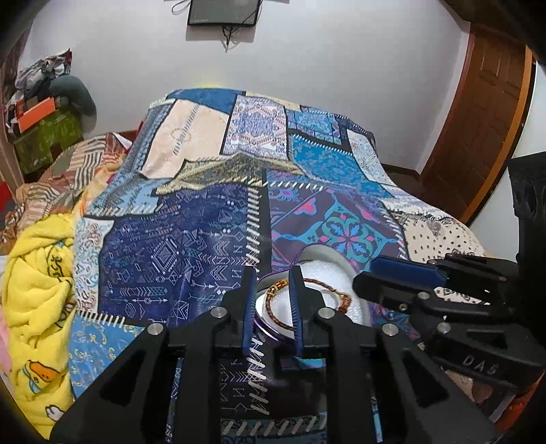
how far away is the blue patchwork bedspread at (177, 246) from pixel (249, 84)
[mm] Tell me briefly.
Answer:
Just about 1303 millimetres.
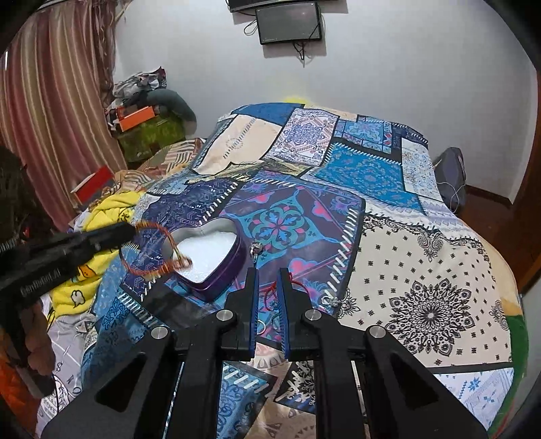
how far away is pixel (172, 314) from the purple heart-shaped tin at (216, 266)
[mm] Tell me briefly.
Answer:
Just about 75 millimetres.
